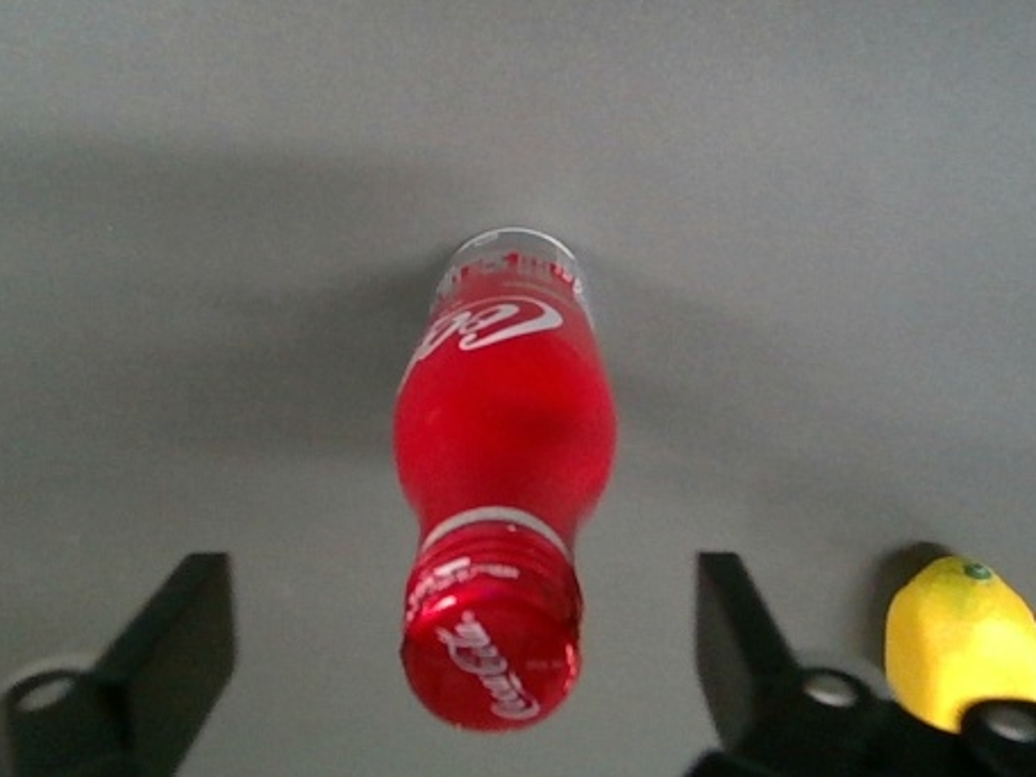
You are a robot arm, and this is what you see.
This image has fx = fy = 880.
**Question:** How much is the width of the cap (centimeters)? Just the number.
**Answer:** 2.5

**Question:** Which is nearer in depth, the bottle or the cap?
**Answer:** cap

